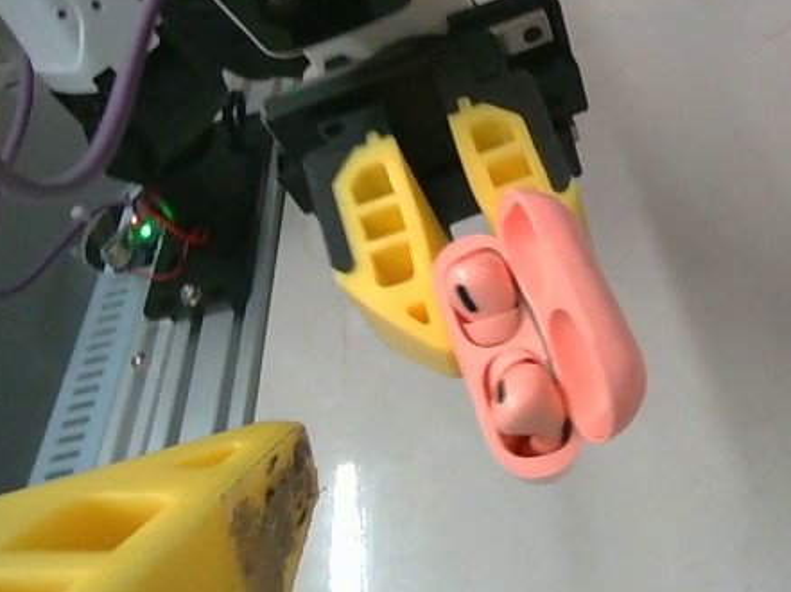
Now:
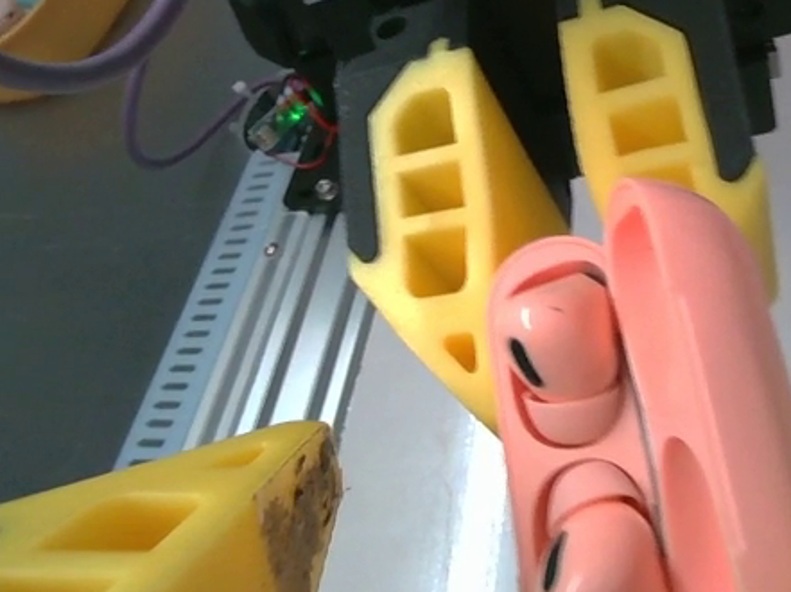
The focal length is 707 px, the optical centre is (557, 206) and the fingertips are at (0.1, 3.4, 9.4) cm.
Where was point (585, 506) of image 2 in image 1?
[510, 367]
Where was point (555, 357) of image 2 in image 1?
[483, 290]
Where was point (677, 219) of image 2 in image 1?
[539, 202]
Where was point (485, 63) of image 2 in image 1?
[401, 145]
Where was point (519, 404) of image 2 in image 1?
[462, 329]
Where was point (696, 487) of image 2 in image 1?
[569, 333]
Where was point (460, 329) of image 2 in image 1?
[415, 300]
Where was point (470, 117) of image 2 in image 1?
[401, 176]
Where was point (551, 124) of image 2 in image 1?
[434, 186]
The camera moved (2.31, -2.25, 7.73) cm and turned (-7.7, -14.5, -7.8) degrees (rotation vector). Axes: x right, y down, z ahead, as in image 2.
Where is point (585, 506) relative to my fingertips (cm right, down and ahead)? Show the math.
In image 1: (510, 367)
Lens distortion: small
Without the rotation = (510, 367) rotated by (7.7, 14.5, 7.8) degrees = (674, 275)
Shift in y = 275 - 506 = -231 px
Pixels from centre = 275 - 206 = 69 px
Depth = (focal length · move down - pixels from centre · move ahead) / shift = (707 · (-2.25) - 69 · 7.73) / (-231) = (-1590.75 - 533.37) / (-231) = -2124.12 / (-231) = 9.2 cm
Right of the camera = (x - centre x) · depth / focal length = (585 - 557) · 9.2 / 707 = 0.4 cm
Down from the camera = (y - centre y) · depth / focal length = (506 - 206) · 9.2 / 707 = 3.9 cm
From the fingertips = (right, down, depth) - fingertips = (0.4, 3.9, 9.2) - (0.1, 3.4, 9.4) = (0.3, 0.5, -0.2) cm
Would the fingertips close on that exact spot? yes
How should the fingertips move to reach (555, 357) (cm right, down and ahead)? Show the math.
In image 1: (483, 290)
Lens distortion: small
Without the rotation = (483, 290) rotated by (7.7, 14.5, 7.8) degrees = (658, 196)
Shift in y = 196 - 357 = -161 px
Pixels from centre = 196 - 206 = -10 px
Depth = (focal length · move down - pixels from centre · move ahead) / shift = (707 · (-2.25) - (-10) · 7.73) / (-161) = (-1590.75 - (-77.3)) / (-161) = -1513.45 / (-161) = 9.4 cm
Right of the camera = (x - centre x) · depth / focal length = (555 - 557) · 9.4 / 707 = 0.0 cm
Down from the camera = (y - centre y) · depth / focal length = (357 - 206) · 9.4 / 707 = 2.0 cm
From the fingertips = (right, down, depth) - fingertips = (0.0, 2.0, 9.4) - (0.1, 3.4, 9.4) = (-0.1, -1.4, 0.0) cm
Would the fingertips close on that exact spot? maybe
